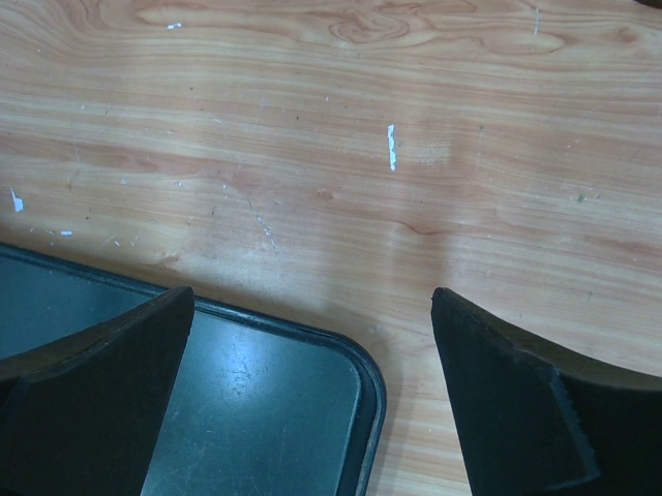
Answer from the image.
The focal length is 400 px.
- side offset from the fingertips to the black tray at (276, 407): left 2.5 centimeters
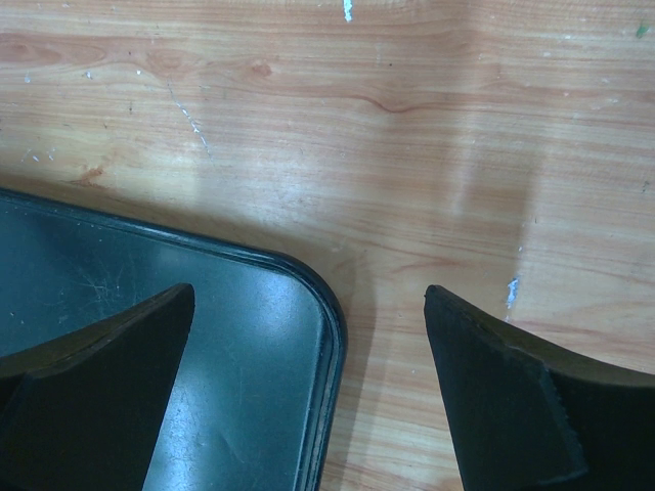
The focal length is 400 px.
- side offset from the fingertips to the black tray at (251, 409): left 3.3 centimeters
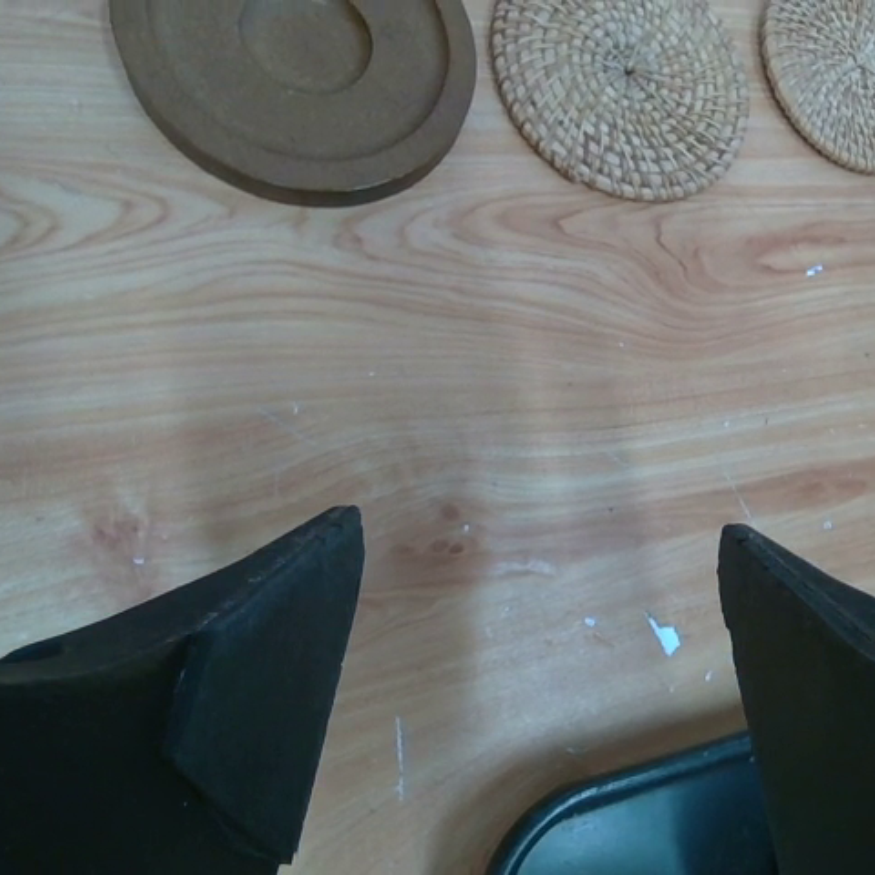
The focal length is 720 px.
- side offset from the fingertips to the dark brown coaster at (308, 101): left 7.6 centimeters
